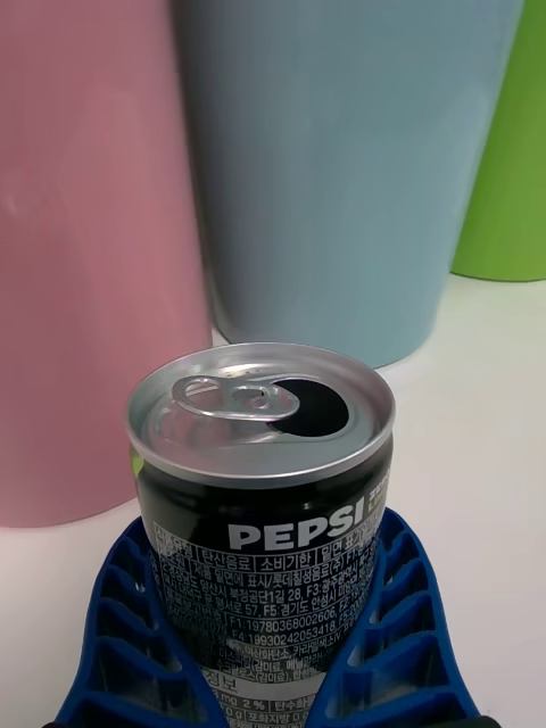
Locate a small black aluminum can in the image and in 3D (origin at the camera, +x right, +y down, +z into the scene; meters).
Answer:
(263, 501), at (-0.001, 0.024, 0.080)

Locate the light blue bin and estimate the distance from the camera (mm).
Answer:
(342, 171), 182 mm

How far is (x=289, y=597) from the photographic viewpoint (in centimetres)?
8.9

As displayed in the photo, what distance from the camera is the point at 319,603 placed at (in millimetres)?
92

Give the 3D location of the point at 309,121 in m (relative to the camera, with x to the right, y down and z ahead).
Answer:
(0.015, -0.094, 0.170)

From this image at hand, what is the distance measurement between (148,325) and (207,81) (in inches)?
3.95

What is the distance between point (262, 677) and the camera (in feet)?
0.323

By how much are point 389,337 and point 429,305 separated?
30 millimetres

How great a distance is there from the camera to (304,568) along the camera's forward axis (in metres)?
0.087

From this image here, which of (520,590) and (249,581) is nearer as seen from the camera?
(249,581)

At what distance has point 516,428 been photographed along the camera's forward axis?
22.2 centimetres

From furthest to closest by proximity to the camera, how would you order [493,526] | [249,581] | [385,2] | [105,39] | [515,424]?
[515,424] → [493,526] → [385,2] → [105,39] → [249,581]

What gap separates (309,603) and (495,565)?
11.3 centimetres

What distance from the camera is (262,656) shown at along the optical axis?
0.314 ft

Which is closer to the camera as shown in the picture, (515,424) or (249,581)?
(249,581)

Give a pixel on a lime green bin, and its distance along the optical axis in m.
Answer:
[507,171], 0.278 m

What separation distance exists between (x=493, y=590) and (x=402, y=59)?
0.638ft

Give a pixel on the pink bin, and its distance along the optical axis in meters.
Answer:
(91, 249), 0.133 meters

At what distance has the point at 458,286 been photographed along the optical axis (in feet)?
1.080

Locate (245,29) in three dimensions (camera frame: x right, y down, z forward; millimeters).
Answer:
(-9, -119, 156)

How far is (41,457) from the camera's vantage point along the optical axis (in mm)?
166
